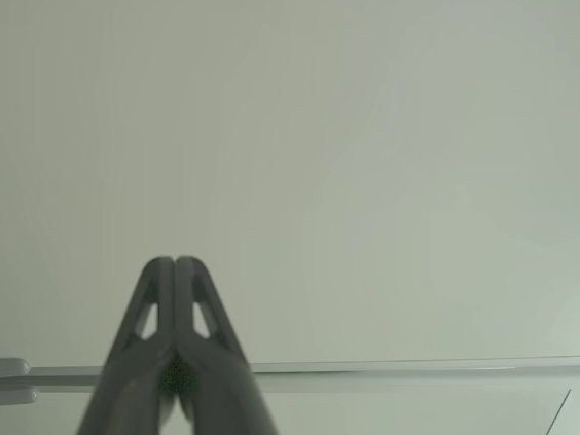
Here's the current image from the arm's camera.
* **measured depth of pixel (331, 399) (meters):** 0.928
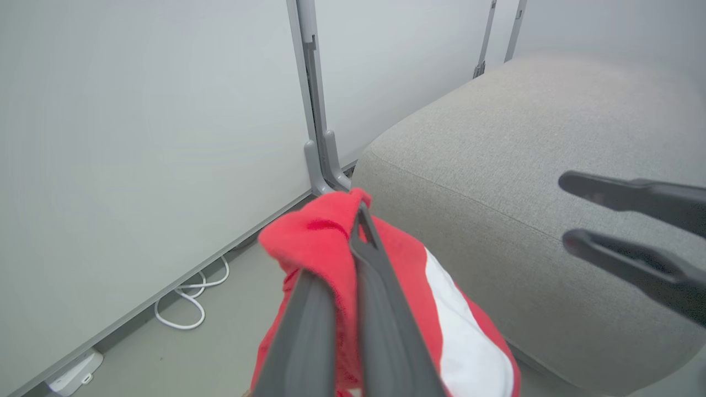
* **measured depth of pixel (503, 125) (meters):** 0.505
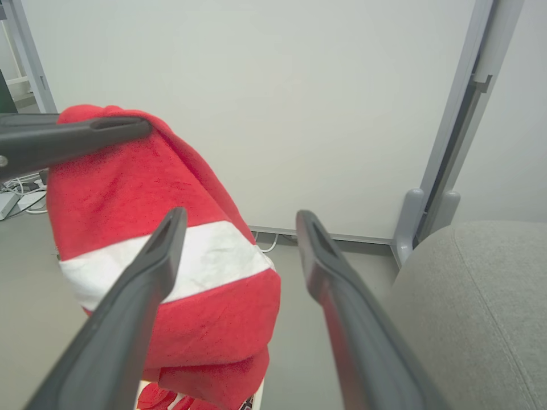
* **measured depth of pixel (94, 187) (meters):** 0.123
